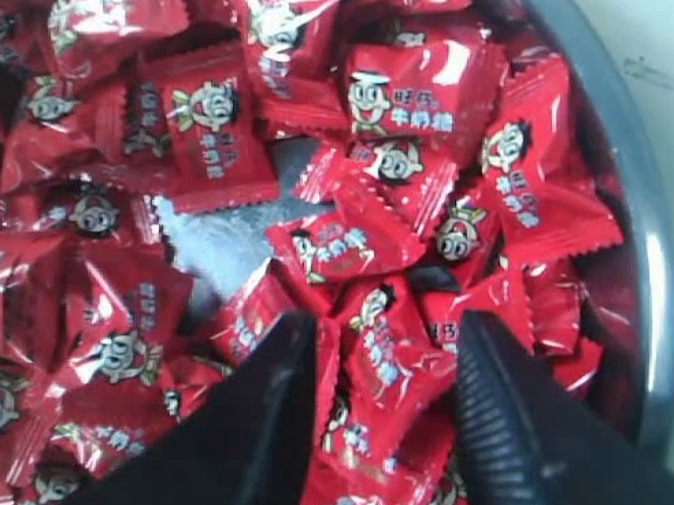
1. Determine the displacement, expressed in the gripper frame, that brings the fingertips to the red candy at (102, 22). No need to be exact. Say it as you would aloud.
left seven centimetres, up five centimetres, forward six centimetres
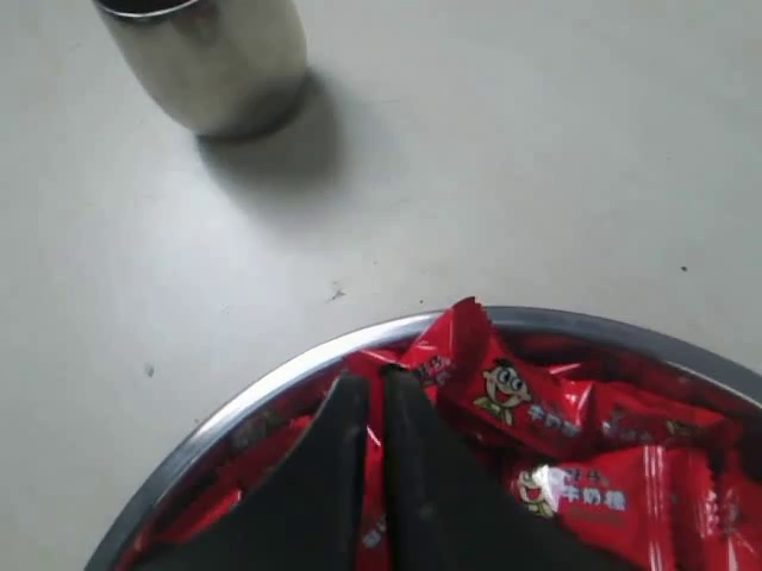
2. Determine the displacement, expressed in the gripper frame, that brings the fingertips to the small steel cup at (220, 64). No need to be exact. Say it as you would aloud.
left six centimetres, up six centimetres, forward fourteen centimetres
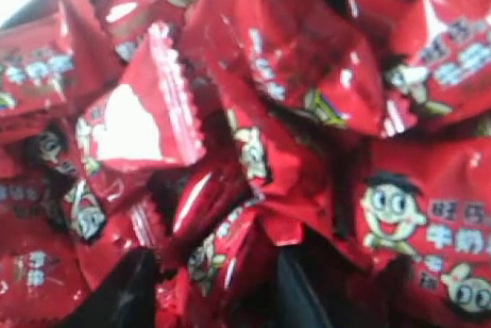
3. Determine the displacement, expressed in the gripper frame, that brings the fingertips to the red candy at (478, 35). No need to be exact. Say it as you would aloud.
right four centimetres, up six centimetres, back three centimetres
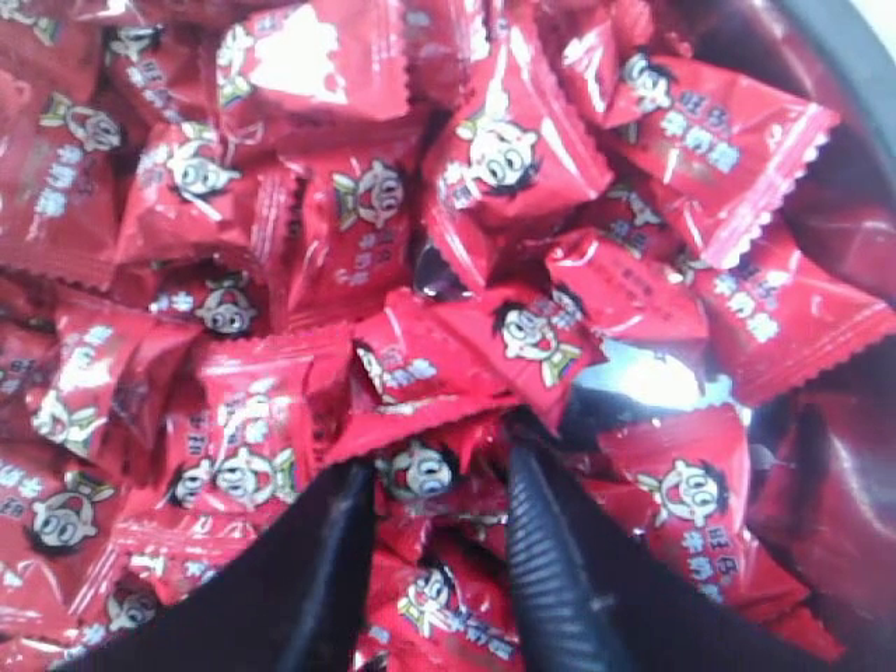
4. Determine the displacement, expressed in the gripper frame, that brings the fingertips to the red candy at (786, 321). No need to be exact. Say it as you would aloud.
right six centimetres, up three centimetres, forward one centimetre
